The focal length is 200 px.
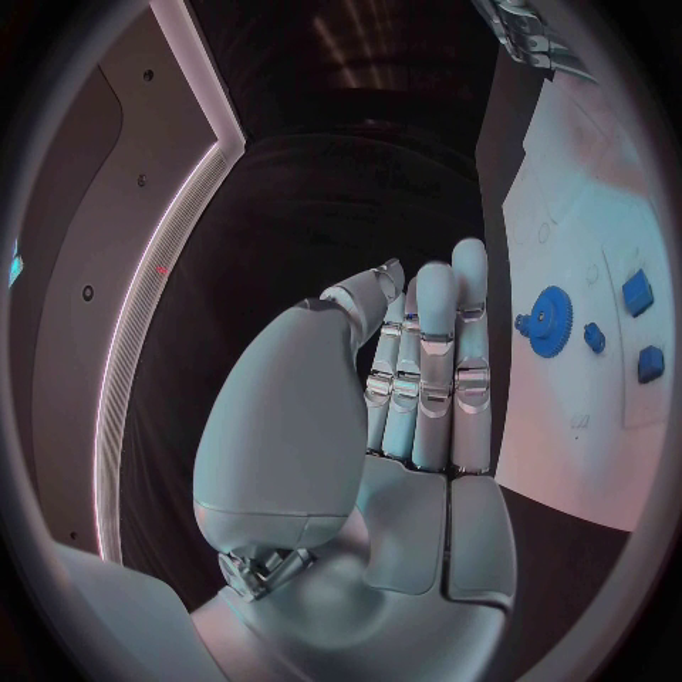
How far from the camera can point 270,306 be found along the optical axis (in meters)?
0.713

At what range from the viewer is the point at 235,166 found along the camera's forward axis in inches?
40.30

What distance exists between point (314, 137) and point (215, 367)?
1185mm

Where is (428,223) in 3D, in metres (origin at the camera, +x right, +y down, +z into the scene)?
(0.346, -0.388, 0.686)

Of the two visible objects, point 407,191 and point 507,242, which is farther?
point 407,191

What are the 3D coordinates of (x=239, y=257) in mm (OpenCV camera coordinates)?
(-490, -319, 798)

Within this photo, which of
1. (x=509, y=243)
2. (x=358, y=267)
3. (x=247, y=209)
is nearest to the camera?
(x=509, y=243)

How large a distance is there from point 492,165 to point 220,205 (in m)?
1.333

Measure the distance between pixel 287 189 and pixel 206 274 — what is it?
54.3cm

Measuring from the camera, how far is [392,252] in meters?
0.684

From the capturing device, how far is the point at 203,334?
2.438 feet

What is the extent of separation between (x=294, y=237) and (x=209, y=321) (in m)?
0.491

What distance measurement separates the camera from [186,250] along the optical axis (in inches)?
35.54

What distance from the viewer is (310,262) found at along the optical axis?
0.727 m

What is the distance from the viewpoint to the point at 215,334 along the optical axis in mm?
731

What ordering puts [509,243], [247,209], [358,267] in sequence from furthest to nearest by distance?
[247,209]
[358,267]
[509,243]

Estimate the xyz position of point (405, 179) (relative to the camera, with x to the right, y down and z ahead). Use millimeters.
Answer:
(289, -607, 749)

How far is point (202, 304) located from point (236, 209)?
47.4 cm

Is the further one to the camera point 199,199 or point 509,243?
point 199,199

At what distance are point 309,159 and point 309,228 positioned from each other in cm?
43.9

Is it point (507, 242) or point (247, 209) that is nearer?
point (507, 242)

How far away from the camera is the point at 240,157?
1046mm

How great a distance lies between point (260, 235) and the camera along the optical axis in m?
0.805
